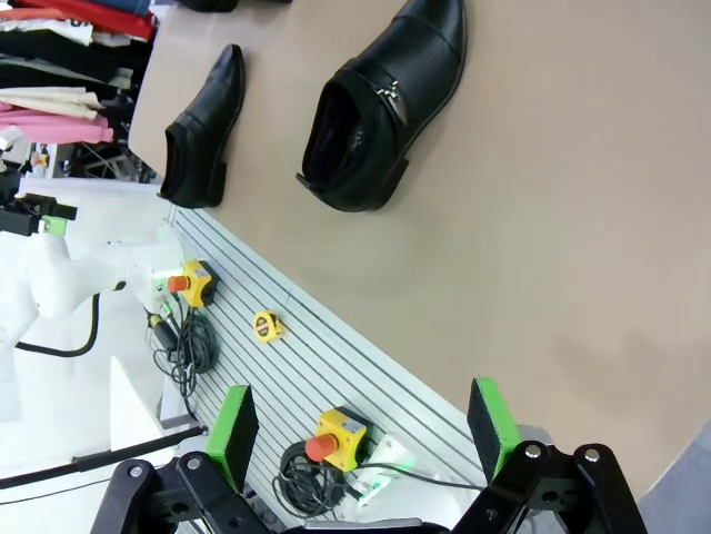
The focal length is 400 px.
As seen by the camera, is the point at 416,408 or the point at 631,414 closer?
the point at 631,414

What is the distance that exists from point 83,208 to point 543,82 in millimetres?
1971

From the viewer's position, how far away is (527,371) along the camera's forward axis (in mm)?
350

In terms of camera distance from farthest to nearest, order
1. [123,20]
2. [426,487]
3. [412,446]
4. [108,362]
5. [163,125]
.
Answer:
1. [108,362]
2. [123,20]
3. [163,125]
4. [412,446]
5. [426,487]

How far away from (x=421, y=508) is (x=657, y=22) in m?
0.656

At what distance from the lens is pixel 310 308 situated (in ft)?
2.323

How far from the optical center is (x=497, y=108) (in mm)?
349

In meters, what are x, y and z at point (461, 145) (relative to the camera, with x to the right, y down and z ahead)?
(0.104, -0.127, 0.376)

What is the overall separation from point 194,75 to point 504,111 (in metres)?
0.608

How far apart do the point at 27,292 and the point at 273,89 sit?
65.0 centimetres

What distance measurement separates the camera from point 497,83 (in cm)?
34.6

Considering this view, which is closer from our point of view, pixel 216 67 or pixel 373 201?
pixel 373 201

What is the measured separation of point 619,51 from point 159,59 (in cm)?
92.1

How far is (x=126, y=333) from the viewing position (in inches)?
81.56

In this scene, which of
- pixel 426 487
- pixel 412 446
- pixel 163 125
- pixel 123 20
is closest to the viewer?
pixel 426 487

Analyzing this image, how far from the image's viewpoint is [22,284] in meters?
0.637

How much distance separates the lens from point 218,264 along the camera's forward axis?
0.878m

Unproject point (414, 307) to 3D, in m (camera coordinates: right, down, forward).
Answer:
(0.062, 0.035, 0.422)

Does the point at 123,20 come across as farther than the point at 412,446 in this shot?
Yes

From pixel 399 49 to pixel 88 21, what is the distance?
1.577 meters

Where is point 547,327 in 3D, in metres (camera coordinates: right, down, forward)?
(0.174, 0.049, 0.337)

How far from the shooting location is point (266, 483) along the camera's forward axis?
831mm

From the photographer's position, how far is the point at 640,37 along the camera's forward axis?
0.252 metres
